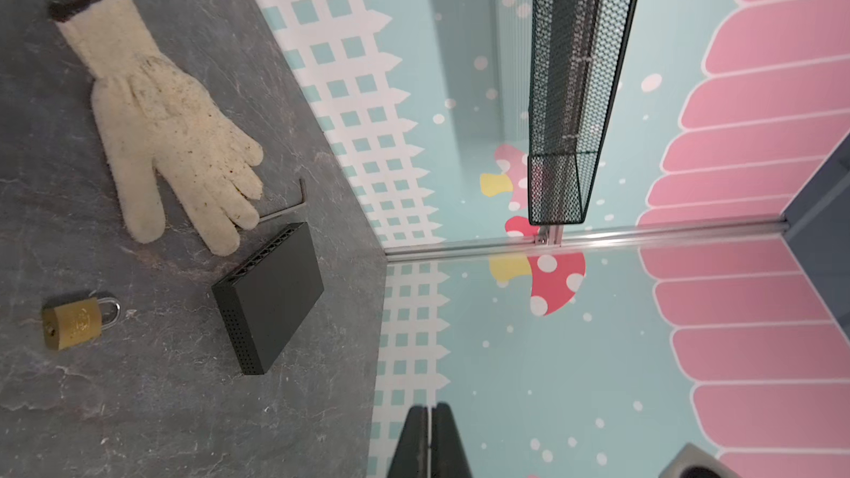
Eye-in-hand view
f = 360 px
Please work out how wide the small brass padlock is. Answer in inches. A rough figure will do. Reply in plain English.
1 inch, roughly.
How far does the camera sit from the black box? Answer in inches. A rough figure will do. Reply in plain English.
Estimated at 15 inches.
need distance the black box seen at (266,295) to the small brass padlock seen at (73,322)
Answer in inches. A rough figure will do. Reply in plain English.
Roughly 7 inches.
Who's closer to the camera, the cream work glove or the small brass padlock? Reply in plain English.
The closer one is the small brass padlock.
